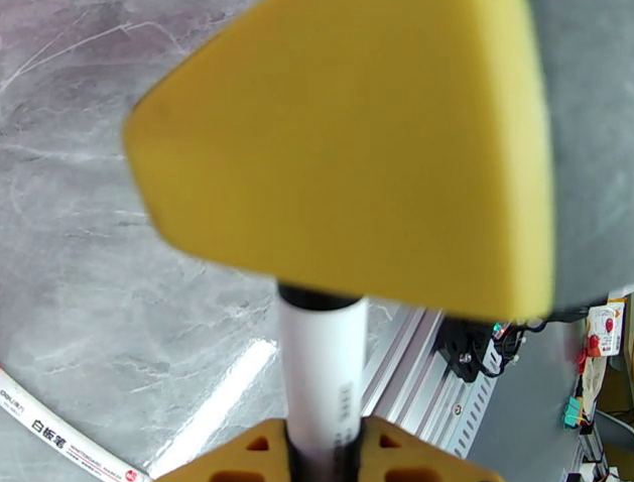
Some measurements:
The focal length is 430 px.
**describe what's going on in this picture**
a gripper with yellow fingers is holding a white marker-like object with a black end, over a grey marbled surface. a big blurry yellow and grey object fills the top of the view, and another white marker lies at the lower left. a metal rail, some cables and a bit of clutter are visible on the right.

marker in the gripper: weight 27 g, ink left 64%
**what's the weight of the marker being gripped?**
it weighs 27 g.

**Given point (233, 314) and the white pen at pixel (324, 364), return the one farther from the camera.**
Seen from the camera, of point (233, 314) and the white pen at pixel (324, 364) the further one is point (233, 314).

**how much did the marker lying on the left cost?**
can't tell from the photo

